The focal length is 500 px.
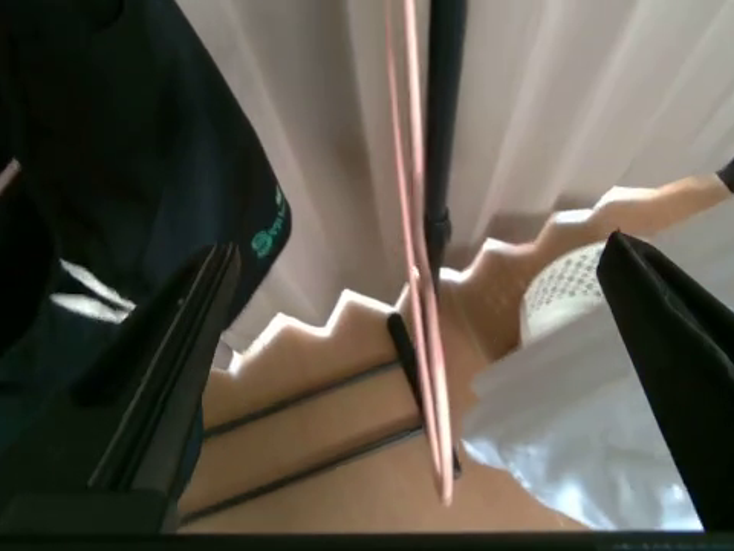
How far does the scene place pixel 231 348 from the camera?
119.8 cm

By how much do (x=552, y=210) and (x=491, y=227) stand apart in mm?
169

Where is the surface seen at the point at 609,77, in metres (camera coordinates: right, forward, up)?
(0.391, 0.797, 0.320)

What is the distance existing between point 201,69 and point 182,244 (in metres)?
0.151

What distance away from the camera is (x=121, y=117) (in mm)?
347

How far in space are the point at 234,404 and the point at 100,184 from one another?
0.983m

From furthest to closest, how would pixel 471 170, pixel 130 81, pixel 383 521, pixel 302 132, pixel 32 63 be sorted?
pixel 383 521
pixel 471 170
pixel 302 132
pixel 130 81
pixel 32 63

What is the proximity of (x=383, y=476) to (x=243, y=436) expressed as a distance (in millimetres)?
344

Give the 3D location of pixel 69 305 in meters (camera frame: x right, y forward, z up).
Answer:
(-0.180, 0.307, -0.018)

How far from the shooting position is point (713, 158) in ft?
4.205

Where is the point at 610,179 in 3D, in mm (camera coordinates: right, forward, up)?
(582, 1184, 229)

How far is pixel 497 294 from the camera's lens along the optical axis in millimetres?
1317

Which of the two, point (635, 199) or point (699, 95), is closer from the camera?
point (699, 95)

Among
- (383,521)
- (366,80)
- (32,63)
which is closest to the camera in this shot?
(32,63)

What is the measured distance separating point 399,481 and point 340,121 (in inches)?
32.74

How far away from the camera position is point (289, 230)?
2.317ft

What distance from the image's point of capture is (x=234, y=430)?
121.5 centimetres

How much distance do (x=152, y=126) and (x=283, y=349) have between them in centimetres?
96.5

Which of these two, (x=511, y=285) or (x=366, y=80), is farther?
(x=511, y=285)

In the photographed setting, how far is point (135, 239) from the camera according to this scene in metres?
0.393

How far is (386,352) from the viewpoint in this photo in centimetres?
126.6

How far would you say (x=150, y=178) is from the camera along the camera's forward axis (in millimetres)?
393
